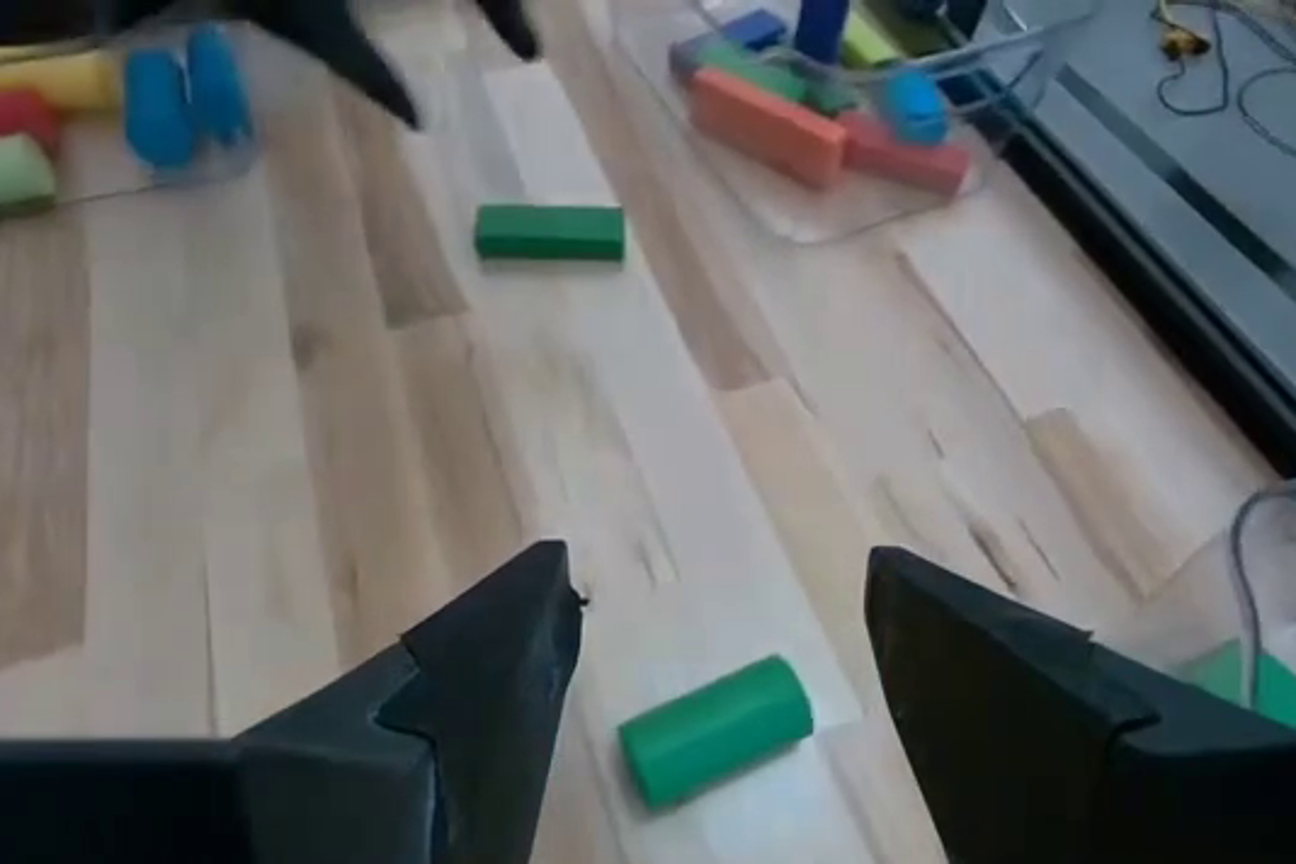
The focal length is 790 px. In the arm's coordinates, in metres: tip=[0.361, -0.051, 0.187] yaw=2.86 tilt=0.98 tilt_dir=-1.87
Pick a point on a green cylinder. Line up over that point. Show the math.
Green cylinder: at (712, 724)
Where the gripper would land: (668, 822)
Offset right in the picture ≈ 0.013 m
Offset up in the picture ≈ 0.024 m
Picture right, in the arm's axes = (cos(yaw), sin(yaw)) = (cos(2.86), sin(2.86)) = (-0.961, 0.278)
Picture up, in the arm's axes = (-sin(yaw), cos(yaw)) = (-0.278, -0.961)
Move = offset right * picture right + offset up * picture up = 0.013 * (-0.961, 0.278) + 0.024 * (-0.278, -0.961) = (-0.019, -0.019) m
New position = tip + move = (0.361, -0.051) + (-0.019, -0.019) = (0.342, -0.070) m
Distance to move = sqrt((-0.019)^2 + (-0.019)^2) = 0.027 m
Already lined up (within 0.02 m)? 0.027 >= 0.02, so no
